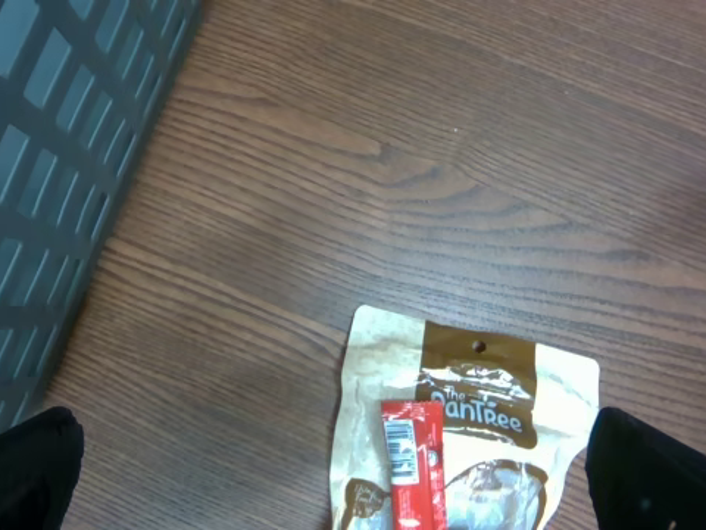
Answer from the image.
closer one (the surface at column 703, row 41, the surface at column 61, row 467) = The surface at column 61, row 467.
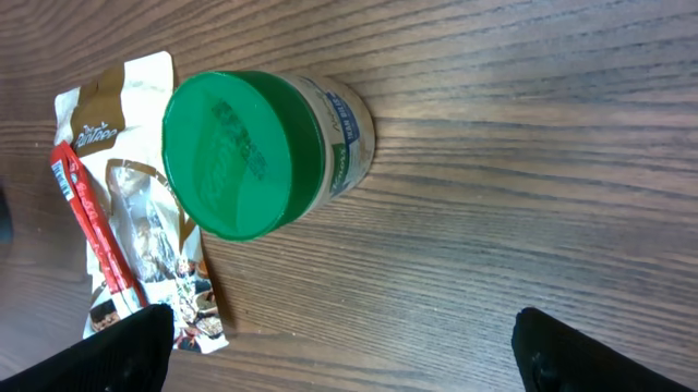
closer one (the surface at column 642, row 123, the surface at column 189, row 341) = The surface at column 642, row 123.
